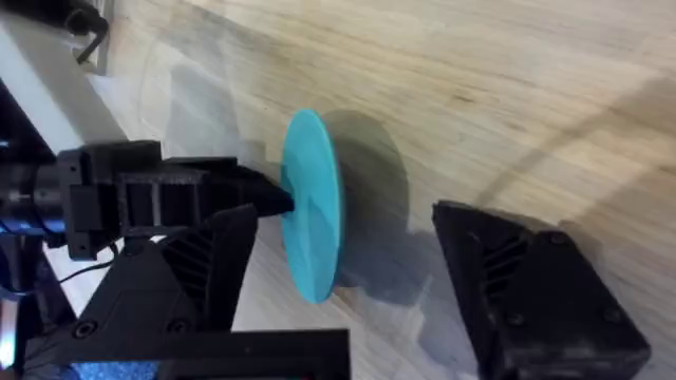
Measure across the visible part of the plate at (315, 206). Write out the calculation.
True size ≈ 11.0 cm
Edges: (310, 110), (314, 303)
Size in the image = √((314 - 310)² + (303 - 110)²) = 193 px
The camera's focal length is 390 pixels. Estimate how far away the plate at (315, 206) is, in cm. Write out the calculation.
Distance = focal length × true size / size in the image = 390 × 11.0 / 193 = 22.2 cm
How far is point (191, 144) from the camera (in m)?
0.367
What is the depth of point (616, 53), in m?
0.158
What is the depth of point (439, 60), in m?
0.206
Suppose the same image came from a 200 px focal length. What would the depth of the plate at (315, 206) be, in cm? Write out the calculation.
Distance = focal length × true size / size in the image = 200 × 11.0 / 193 = 11.4 cm
